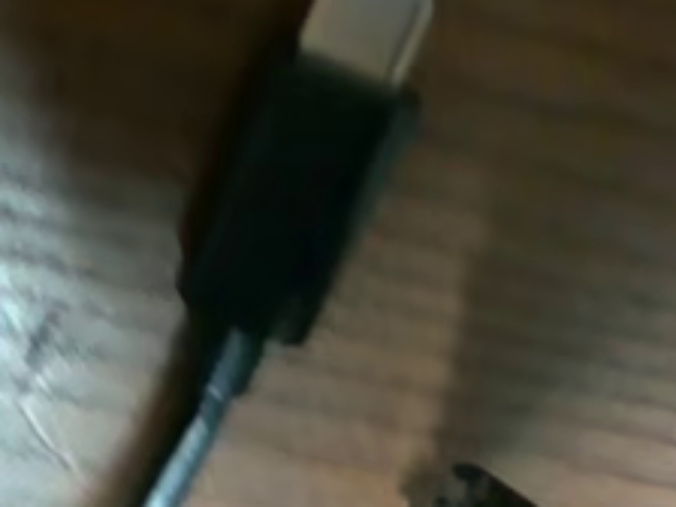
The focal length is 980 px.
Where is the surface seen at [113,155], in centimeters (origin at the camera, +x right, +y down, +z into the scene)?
(-1.8, -0.8, 7.8)

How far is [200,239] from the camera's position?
0.082m

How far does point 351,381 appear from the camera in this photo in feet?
0.317

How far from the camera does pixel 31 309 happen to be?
0.083 m

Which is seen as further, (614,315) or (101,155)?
(614,315)

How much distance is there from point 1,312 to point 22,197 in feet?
0.038

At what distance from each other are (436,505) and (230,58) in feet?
0.178

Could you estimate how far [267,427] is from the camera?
0.319 ft

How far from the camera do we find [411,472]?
0.345 feet

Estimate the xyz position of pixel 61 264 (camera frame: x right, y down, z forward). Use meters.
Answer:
(-0.024, 0.001, 0.082)

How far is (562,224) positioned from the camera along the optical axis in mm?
93

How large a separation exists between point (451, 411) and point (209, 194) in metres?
0.035

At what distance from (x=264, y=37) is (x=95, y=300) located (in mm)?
27

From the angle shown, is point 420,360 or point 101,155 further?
point 420,360

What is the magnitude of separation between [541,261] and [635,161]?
1.1 centimetres

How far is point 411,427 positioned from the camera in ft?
0.334

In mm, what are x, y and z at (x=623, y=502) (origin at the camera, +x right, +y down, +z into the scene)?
(29, 26, 115)

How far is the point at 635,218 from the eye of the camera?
0.310ft

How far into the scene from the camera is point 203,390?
0.304 ft

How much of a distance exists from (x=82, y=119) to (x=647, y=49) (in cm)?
4.5
